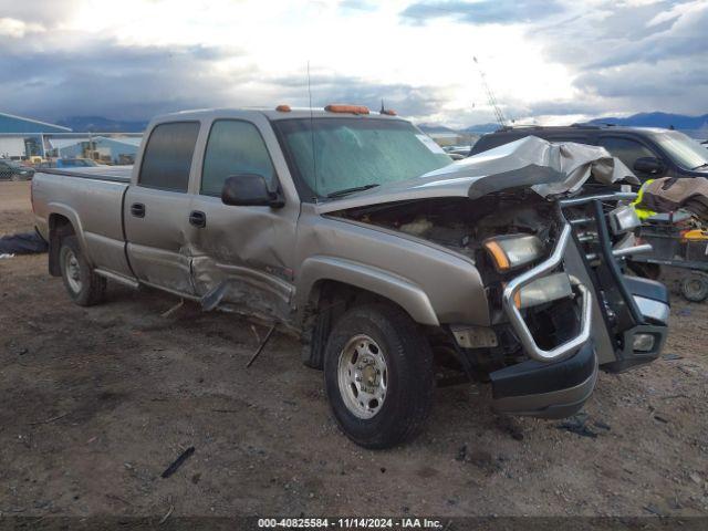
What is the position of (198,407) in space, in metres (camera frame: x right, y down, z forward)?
(-1.06, 0.97, 4.08)

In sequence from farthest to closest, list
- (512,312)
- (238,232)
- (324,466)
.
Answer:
(238,232)
(324,466)
(512,312)

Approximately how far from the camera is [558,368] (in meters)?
2.86

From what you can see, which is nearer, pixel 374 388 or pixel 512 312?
pixel 512 312

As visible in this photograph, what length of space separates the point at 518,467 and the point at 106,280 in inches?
192

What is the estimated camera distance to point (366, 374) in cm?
348

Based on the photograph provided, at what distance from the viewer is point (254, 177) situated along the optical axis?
3.67 meters

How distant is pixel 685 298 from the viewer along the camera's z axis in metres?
6.75

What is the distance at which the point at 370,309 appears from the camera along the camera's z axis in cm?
341

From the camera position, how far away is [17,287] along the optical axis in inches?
301

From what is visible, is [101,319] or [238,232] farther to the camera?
[101,319]

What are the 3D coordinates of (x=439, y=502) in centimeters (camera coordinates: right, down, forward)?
(43, 118, 299)

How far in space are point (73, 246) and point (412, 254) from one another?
4.61m

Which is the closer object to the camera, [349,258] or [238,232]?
[349,258]

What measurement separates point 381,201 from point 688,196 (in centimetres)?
489

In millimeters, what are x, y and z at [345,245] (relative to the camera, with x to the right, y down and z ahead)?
(-48, -117, 3445)

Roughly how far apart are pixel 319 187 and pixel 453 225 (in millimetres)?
948

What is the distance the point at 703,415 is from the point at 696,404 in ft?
0.53

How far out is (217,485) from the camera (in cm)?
317

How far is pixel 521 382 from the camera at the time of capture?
2877 mm

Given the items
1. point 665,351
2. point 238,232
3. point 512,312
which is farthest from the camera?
point 665,351

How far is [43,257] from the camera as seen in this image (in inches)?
386

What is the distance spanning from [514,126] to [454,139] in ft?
134
